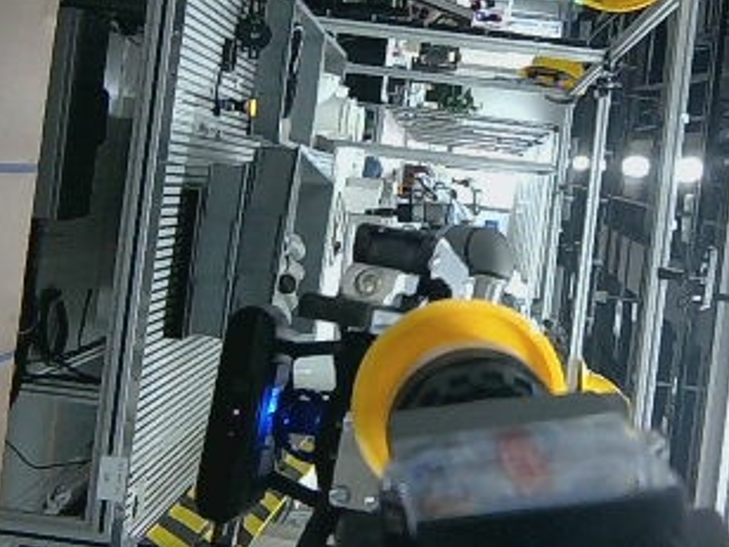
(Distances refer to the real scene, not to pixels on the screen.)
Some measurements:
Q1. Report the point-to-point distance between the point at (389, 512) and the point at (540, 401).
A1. 0.031m

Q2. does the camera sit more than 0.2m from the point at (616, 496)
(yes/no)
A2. No

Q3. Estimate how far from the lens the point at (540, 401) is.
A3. Maybe 0.158m.

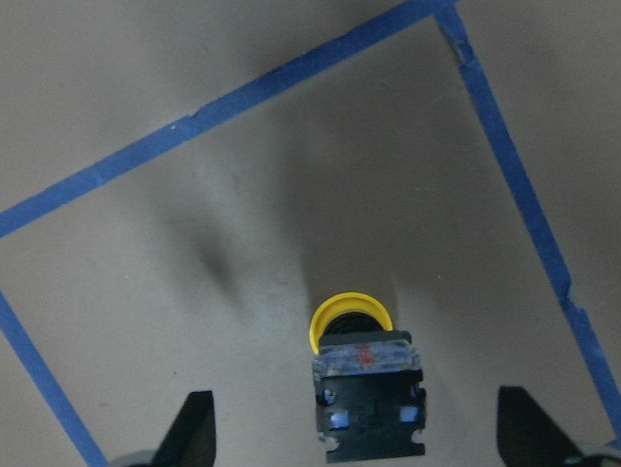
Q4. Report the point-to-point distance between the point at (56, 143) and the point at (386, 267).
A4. 0.160m

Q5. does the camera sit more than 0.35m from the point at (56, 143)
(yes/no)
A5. No

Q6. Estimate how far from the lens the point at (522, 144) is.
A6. Maybe 0.211m.

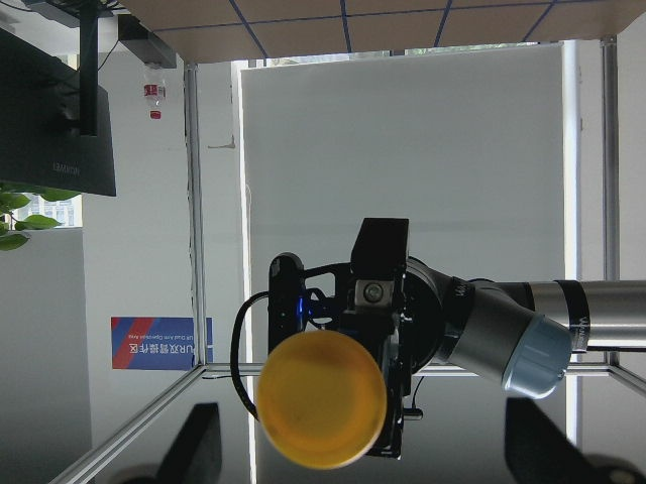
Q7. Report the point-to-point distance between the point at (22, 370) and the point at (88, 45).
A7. 2.421m

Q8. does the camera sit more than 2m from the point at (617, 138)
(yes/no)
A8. No

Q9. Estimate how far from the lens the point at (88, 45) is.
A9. Maybe 1.112m.

